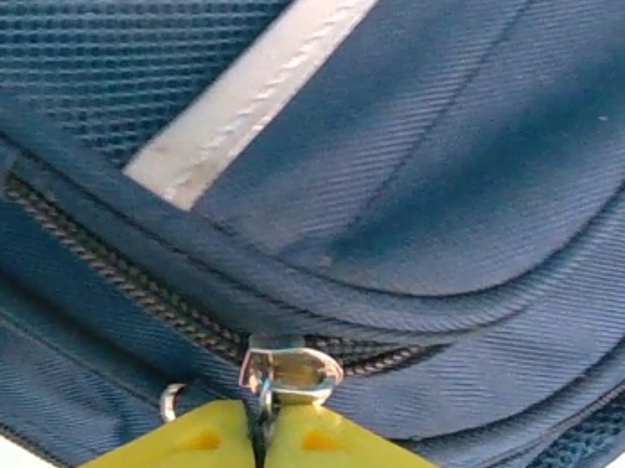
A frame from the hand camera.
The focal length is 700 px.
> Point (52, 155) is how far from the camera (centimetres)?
It's roughly 8.2 centimetres from the lens.
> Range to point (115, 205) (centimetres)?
Roughly 8.3 centimetres.
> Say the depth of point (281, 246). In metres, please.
Looks like 0.096 metres.
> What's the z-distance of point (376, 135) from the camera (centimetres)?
Around 10.5 centimetres.
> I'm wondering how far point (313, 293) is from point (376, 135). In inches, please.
About 1.1 inches.
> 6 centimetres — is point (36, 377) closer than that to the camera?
no
